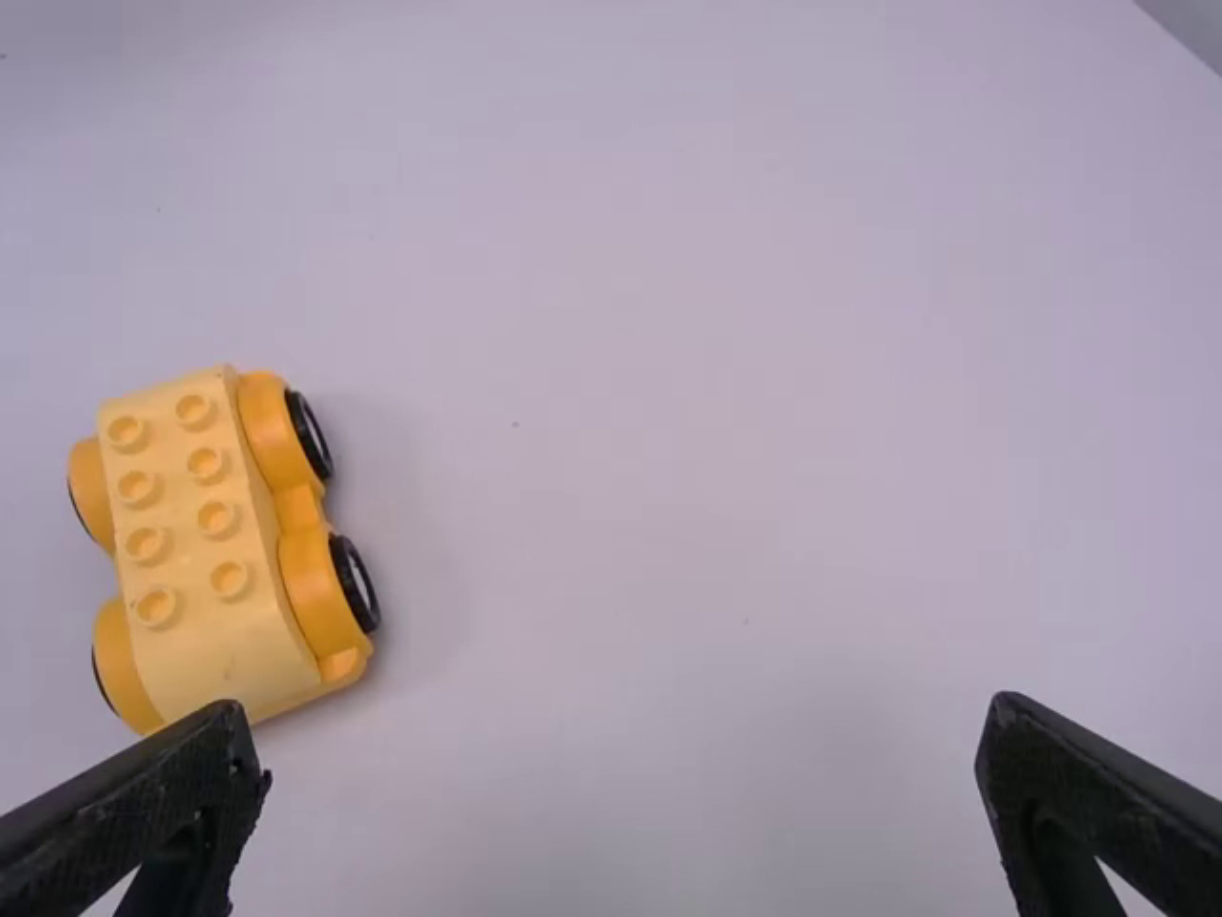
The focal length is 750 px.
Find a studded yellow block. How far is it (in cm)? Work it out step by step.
Pixel: (197, 486)
Endpoints: (158, 387), (261, 717)
Apparent size = sqrt((261 - 158)^2 + (717 - 387)^2) = 346 px
Actual size ≈ 8.7 cm
Distance = focal length * actual size / apparent size = 750 * 8.7 / 346 = 18.9 cm
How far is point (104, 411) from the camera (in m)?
0.185
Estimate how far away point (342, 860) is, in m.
0.178
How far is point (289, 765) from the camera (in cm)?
18.7
